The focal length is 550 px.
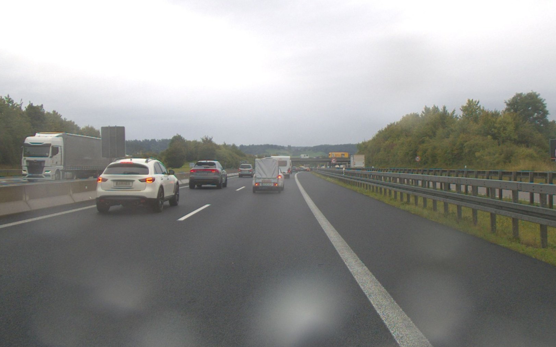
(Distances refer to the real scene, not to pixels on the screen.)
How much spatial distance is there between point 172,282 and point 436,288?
337cm

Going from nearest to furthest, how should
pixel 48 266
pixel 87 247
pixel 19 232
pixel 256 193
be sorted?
pixel 48 266, pixel 87 247, pixel 19 232, pixel 256 193

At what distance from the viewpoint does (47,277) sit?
7515mm

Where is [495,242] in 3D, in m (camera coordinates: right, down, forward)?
(4.35, 1.31, 10.99)

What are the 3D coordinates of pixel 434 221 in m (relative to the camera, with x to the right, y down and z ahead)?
(4.33, 1.27, 15.23)

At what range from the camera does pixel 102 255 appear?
30.7 feet

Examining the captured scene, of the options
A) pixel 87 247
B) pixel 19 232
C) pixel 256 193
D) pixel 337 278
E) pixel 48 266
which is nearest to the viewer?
pixel 337 278

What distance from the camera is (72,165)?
5084cm

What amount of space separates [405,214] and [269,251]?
928 centimetres

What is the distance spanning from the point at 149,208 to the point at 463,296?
11506mm

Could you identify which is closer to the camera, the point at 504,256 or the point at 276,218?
the point at 504,256

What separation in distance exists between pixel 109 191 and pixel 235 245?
22.9ft

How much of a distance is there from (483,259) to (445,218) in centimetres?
650

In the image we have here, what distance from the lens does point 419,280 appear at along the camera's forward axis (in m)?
7.48

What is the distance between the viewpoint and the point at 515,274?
785cm

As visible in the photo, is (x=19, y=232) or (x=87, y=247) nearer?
(x=87, y=247)

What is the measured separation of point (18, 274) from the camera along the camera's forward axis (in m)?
7.92

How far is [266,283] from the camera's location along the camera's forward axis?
7.22 m

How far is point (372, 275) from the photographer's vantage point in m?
7.75

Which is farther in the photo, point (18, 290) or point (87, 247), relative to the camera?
point (87, 247)

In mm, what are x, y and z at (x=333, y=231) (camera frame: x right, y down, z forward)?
(1299, 1287, 12849)

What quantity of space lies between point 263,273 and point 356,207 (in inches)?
495

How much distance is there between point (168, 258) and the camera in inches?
357
